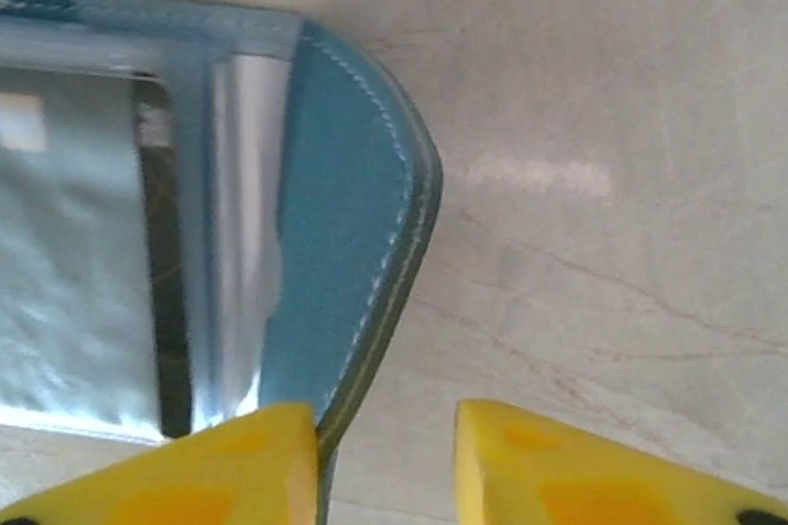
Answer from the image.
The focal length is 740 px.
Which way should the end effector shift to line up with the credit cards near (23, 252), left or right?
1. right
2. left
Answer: 2. left
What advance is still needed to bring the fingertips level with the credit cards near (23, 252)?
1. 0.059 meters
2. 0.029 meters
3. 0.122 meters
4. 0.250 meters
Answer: 1. 0.059 meters
